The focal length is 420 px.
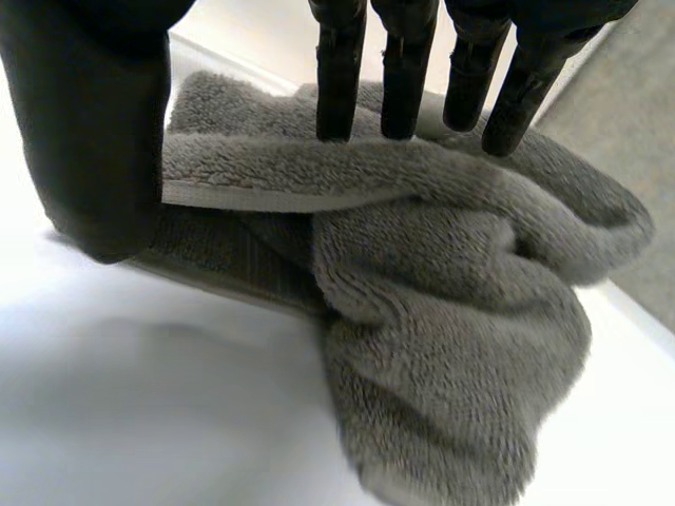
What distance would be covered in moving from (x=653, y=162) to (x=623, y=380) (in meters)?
0.50

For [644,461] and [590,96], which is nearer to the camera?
[644,461]

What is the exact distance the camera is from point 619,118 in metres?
0.73

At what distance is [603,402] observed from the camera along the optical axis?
284mm

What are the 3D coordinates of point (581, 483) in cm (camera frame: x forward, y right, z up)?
(20.1, 12.1, -11.4)

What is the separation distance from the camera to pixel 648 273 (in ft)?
2.11

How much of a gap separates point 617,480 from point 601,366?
0.14 meters

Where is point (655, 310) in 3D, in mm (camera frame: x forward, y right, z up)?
(624, 488, -93)

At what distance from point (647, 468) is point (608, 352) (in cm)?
15.8

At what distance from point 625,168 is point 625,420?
57.8 cm

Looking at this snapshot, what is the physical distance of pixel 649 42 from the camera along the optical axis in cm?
71.5

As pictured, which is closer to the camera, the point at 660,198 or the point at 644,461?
the point at 644,461

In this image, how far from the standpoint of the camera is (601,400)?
11.27 inches

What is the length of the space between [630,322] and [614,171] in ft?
1.04

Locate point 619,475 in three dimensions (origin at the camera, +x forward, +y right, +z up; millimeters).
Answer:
(221, 153, -122)

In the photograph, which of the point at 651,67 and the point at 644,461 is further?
the point at 651,67

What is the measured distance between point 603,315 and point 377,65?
1.591 ft

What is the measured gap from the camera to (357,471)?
145 mm

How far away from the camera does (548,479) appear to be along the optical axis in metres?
0.19

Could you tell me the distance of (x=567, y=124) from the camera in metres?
0.81

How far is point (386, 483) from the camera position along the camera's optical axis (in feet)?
0.47
